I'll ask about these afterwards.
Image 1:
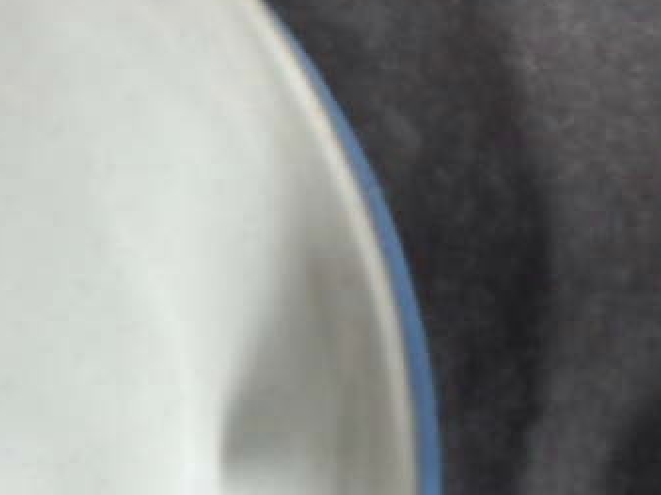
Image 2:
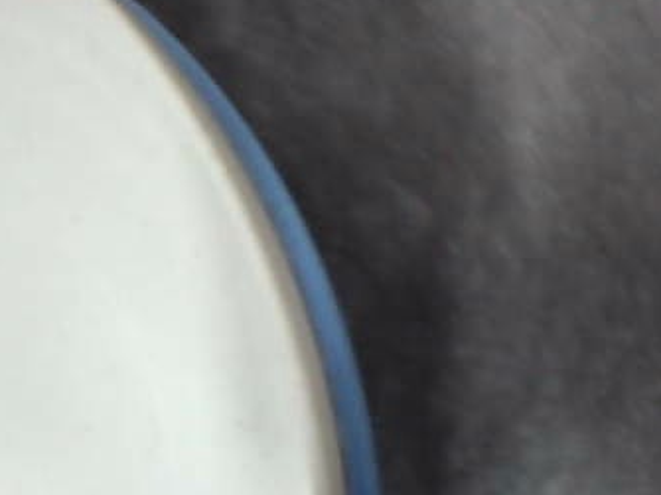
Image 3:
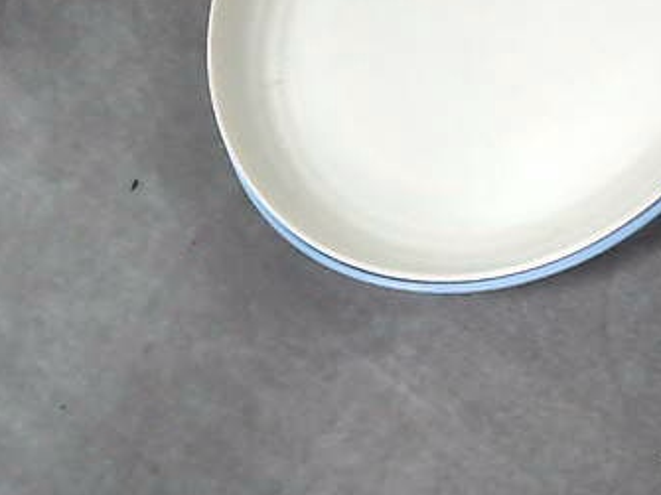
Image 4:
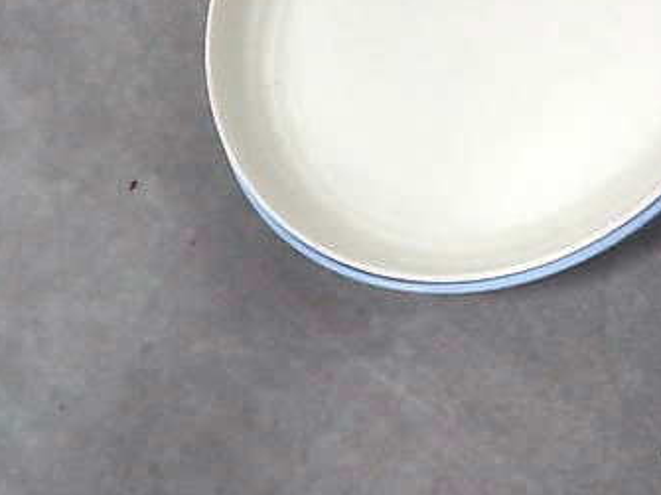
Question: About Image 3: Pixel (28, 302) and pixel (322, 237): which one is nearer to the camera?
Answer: Pixel (322, 237)

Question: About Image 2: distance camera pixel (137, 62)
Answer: Approximately 14.8cm

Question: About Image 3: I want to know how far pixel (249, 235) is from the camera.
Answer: Approximately 36.4cm

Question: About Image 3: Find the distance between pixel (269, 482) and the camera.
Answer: Approximately 32.4cm

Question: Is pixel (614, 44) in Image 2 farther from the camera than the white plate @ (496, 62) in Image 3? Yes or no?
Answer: No

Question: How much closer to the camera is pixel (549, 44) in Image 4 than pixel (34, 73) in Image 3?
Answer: 10.2cm

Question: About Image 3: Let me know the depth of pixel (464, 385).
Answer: Approximately 30.9cm

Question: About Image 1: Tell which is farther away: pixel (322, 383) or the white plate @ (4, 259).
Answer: The white plate @ (4, 259)

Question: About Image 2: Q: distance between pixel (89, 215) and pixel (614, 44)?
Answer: Approximately 9.3cm

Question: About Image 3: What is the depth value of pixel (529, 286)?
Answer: Approximately 31.2cm

